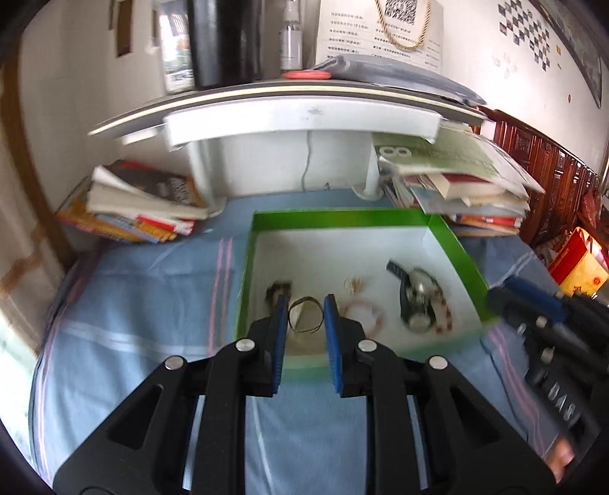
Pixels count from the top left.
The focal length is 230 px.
Looking through the camera, the surface at [213, 91] is about 15.5 centimeters away.
In camera coordinates, the surface at [399, 373] has a depth of 6.2 centimeters.
The real-world distance between the surface at [179, 154] and the surface at [436, 334] is approximately 55.0 centimeters.
By my estimate, the surface at [179, 154] is 41.9 centimeters from the camera.
The distance between the lens and the surface at [201, 272] is 32.3 centimeters.
The camera is separated from the surface at [268, 84] by 15.9 centimeters.
